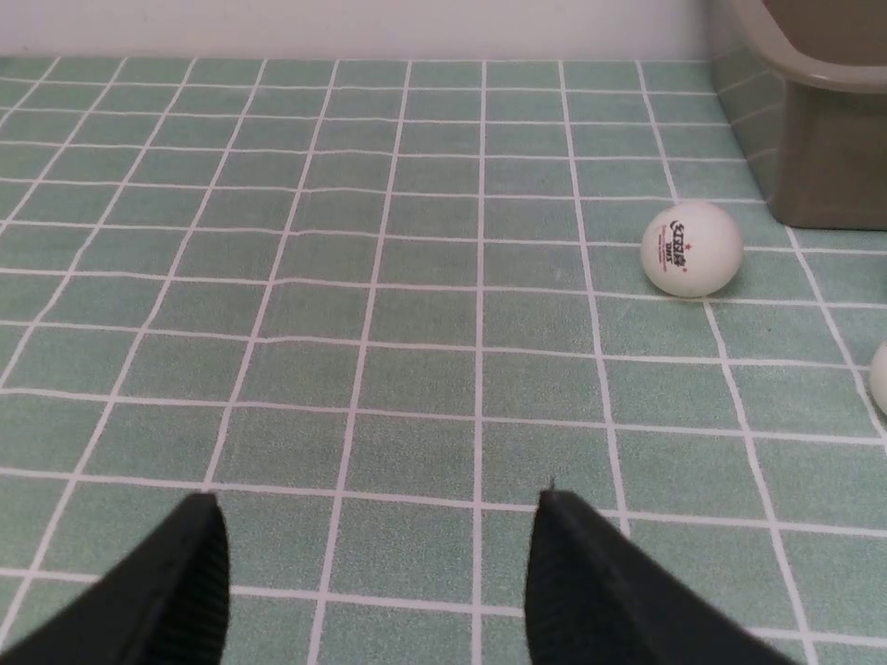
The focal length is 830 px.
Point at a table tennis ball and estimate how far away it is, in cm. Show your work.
Pixel: (691, 246)
Edge pixels: (692, 201), (692, 296)
Size in pixels = 296 - 201 = 95 px
Actual size ~ 3.9 cm
Distance = focal length * actual size / size in pixels = 830 * 3.9 / 95 = 34.1 cm
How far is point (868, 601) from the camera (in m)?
0.26
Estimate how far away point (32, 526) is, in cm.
28.5
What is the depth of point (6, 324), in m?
0.36
